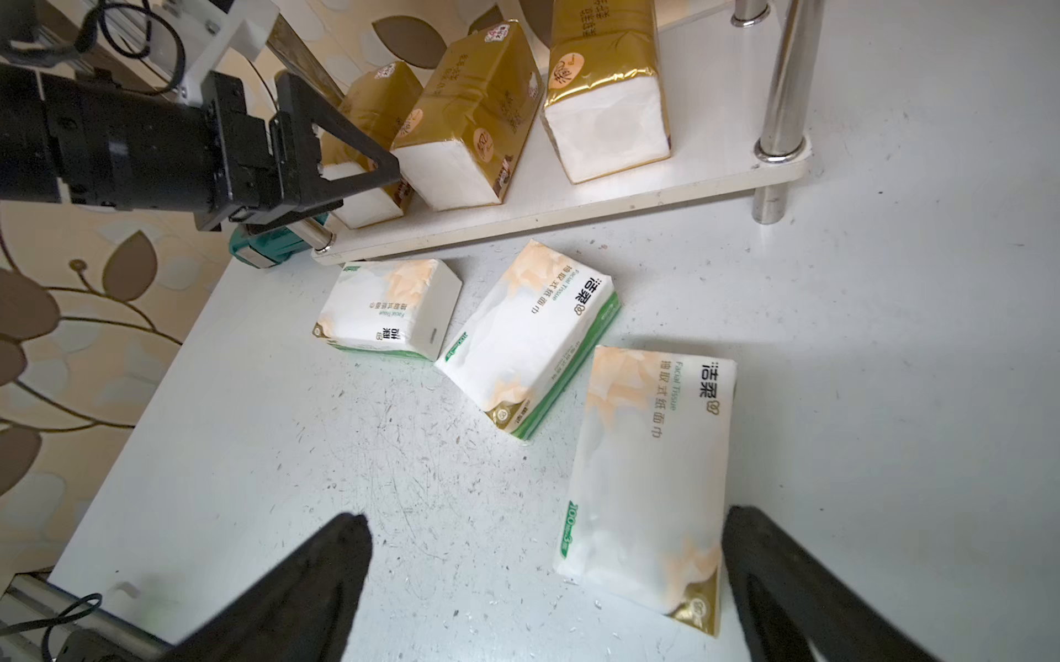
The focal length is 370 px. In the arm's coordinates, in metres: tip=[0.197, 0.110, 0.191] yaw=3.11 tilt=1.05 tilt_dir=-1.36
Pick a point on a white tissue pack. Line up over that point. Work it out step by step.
White tissue pack: pixel (638, 545)
Going straight down, the gripper lands at: (633, 549)
Offset right in the image ≈ 0.003 m
Offset up in the image ≈ 0.002 m
Image right, in the arm's axes = (cos(yaw), sin(yaw)) = (cos(3.11), sin(3.11)) = (-1.000, 0.032)
Image up, in the arm's axes = (-sin(yaw), cos(yaw)) = (-0.032, -1.000)
Move = offset right × image right + offset up × image up = 0.003 × (-1.000, 0.032) + 0.002 × (-0.032, -1.000) = (-0.003, -0.002) m
Goal = tip + move = (0.197, 0.110) + (-0.003, -0.002) = (0.194, 0.108) m
Length of the move = √((-0.003)² + (-0.002)²) = 0.004 m
Lined up before the move (within 0.02 m)? 0.004 < 0.02, so yes
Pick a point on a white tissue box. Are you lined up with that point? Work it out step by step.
White tissue box: pixel (517, 352)
Going straight down, the gripper lands at: (633, 549)
Offset right in the image ≈ -0.073 m
Offset up in the image ≈ 0.124 m
Image right, in the arm's axes = (cos(yaw), sin(yaw)) = (cos(3.11), sin(3.11)) = (-1.000, 0.032)
Image up, in the arm's axes = (-sin(yaw), cos(yaw)) = (-0.032, -1.000)
Move = offset right × image right + offset up × image up = -0.073 × (-1.000, 0.032) + 0.124 × (-0.032, -1.000) = (0.069, -0.126) m
Goal = tip + move = (0.197, 0.110) + (0.069, -0.126) = (0.266, -0.016) m
Length of the move = √(0.069² + (-0.126)²) = 0.144 m
Lined up (within 0.02 m)? 0.144 ≥ 0.02, so no
